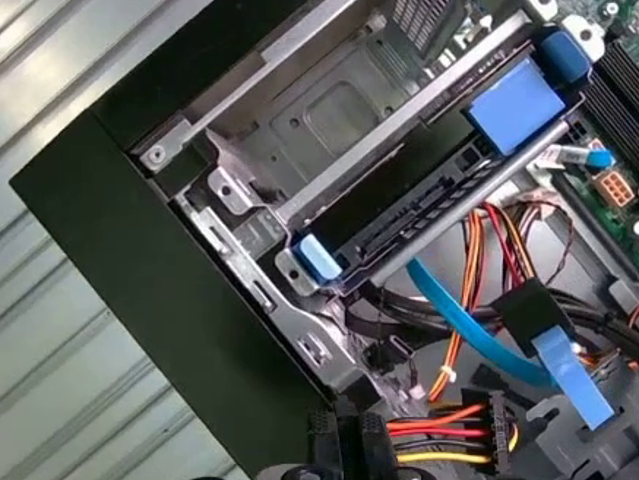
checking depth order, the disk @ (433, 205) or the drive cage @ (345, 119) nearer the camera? disk
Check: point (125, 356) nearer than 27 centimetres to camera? no
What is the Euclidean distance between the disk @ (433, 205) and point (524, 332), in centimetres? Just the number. 6.8
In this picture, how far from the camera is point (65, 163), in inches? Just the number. 7.1
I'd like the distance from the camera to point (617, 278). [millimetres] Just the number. 341
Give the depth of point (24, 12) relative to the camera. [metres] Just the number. 0.349
